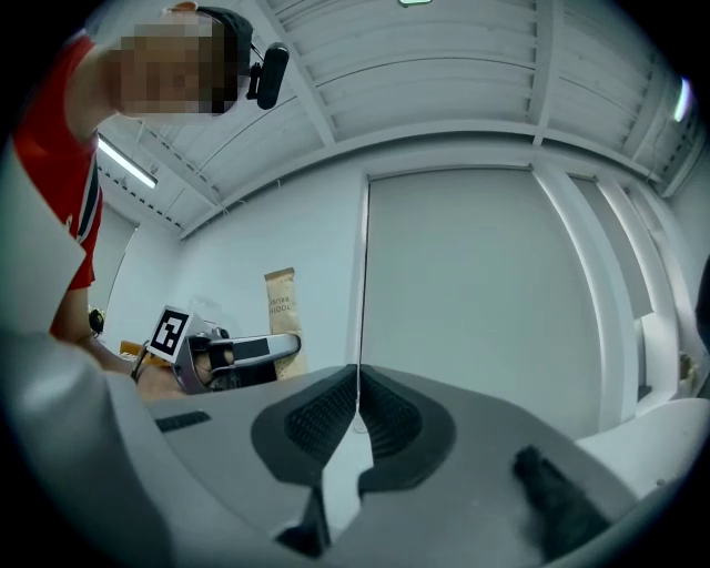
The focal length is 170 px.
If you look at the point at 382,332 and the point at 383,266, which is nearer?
the point at 382,332

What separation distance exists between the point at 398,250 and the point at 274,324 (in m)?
0.928

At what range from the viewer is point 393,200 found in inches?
46.40

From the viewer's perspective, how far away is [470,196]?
990 mm

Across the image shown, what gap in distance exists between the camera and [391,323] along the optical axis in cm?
86.8

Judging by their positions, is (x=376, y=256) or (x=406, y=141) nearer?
(x=376, y=256)

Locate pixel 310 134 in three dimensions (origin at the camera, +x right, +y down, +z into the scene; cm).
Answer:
(-43.1, -136.5, 120.6)

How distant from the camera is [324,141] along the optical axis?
1.139 meters

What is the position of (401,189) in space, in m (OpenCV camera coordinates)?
(0.348, -0.746, 1.199)

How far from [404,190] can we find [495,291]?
96.2cm

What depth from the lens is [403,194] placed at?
1170 mm

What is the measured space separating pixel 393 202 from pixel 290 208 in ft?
2.824

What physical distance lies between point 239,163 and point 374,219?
5.677 feet

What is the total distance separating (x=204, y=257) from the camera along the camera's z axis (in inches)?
66.99

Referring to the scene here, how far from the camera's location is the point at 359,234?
3.429 ft

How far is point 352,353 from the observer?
0.807 meters

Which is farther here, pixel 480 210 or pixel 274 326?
pixel 480 210
